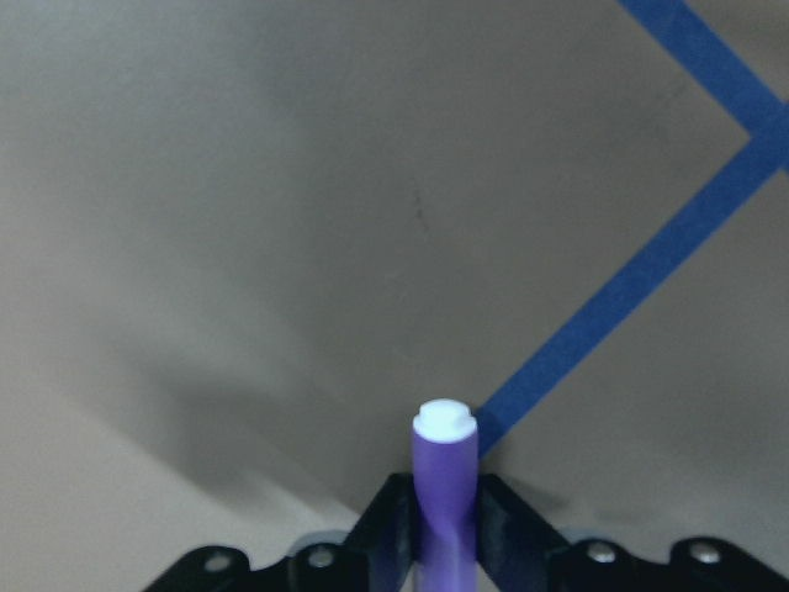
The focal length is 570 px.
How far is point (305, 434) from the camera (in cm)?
14.9
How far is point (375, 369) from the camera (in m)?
0.14
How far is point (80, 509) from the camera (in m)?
0.15
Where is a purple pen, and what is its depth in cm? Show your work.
Position in the image: (445, 424)
Opposite edges: (417, 495), (475, 495)
Apparent size = 475 − 417 = 58 px
Physical size ≈ 1.4 cm
Distance from the camera = focal length × physical size ÷ apparent size = 570 × 1.4 ÷ 58 = 13.8 cm
